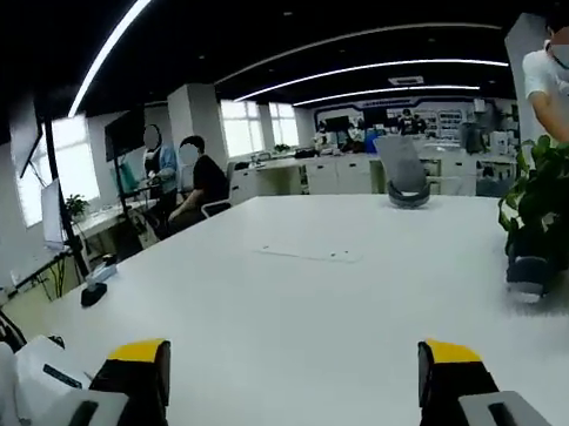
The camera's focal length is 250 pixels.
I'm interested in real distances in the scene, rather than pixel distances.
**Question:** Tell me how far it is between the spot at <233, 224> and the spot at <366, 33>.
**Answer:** 3.33 m.

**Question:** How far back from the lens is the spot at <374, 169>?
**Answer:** 2.49 m.

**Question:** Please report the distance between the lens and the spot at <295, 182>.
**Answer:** 3.59 m.

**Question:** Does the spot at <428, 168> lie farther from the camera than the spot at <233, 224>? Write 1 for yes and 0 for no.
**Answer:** 1

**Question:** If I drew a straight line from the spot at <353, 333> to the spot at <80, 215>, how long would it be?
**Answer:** 3.47 m.

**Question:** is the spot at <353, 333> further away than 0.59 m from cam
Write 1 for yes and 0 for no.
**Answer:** 0

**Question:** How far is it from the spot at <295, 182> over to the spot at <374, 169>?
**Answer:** 1.35 m.

